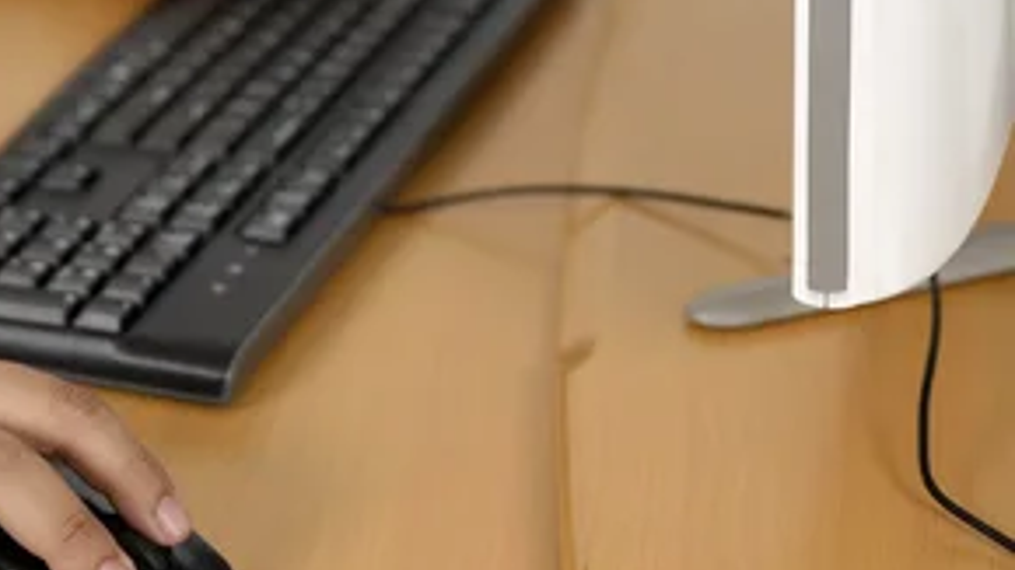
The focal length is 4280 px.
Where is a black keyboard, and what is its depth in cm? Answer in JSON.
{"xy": [211, 162], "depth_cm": 169.8}
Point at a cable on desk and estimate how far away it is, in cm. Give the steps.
Location: (589, 194)
Opposite edges: (386, 208), (789, 211)
Apparent size = sqrt((789 - 386)^2 + (211 - 208)^2) = 403 px
True size ≈ 15.7 cm
Distance = focal length * true size / apparent size = 4280 * 15.7 / 403 = 166.7 cm
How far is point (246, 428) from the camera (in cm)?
153.9
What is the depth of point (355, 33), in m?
1.836
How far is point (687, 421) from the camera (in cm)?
149.8
